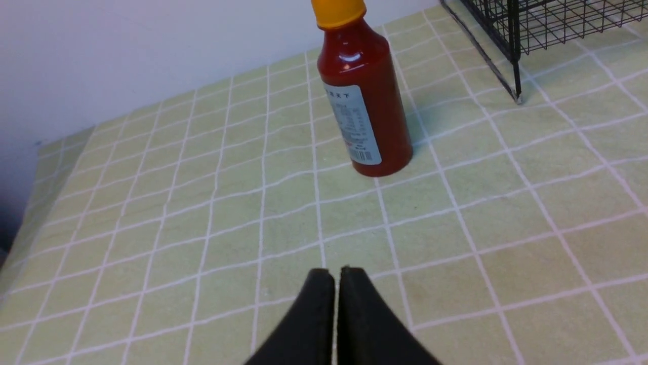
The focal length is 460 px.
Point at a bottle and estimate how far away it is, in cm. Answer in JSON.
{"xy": [354, 61], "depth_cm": 29.1}
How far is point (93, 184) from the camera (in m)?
0.48
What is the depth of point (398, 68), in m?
0.46
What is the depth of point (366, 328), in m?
0.09
